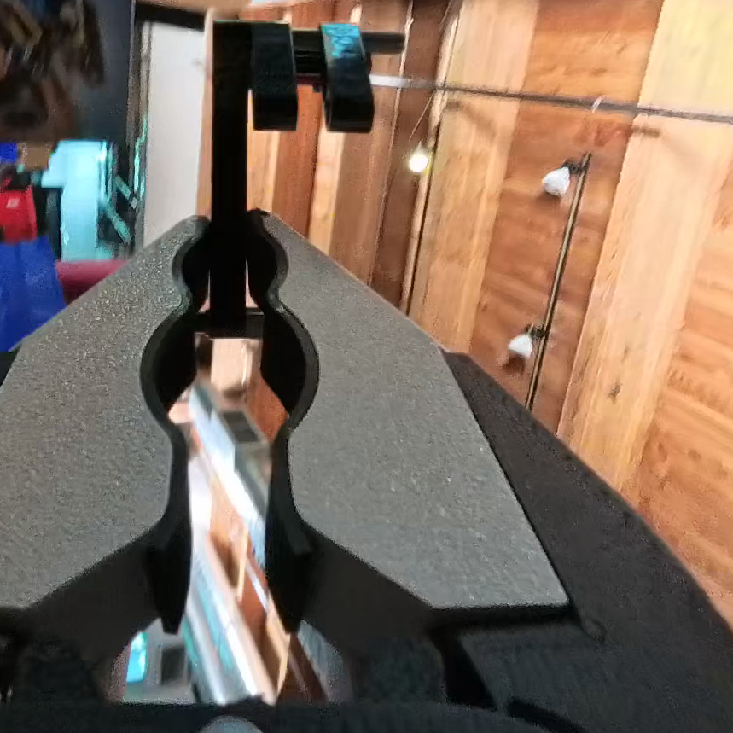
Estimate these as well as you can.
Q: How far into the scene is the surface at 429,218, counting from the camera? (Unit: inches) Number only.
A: 154.3
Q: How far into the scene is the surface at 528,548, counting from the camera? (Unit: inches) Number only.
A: 3.0
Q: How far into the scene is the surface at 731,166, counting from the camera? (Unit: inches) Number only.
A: 114.3
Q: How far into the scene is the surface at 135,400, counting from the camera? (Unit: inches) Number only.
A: 3.3
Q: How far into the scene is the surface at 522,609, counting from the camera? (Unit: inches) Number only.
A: 2.8
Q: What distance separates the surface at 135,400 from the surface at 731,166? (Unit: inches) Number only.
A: 127.4
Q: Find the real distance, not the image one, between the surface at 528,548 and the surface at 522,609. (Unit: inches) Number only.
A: 0.3
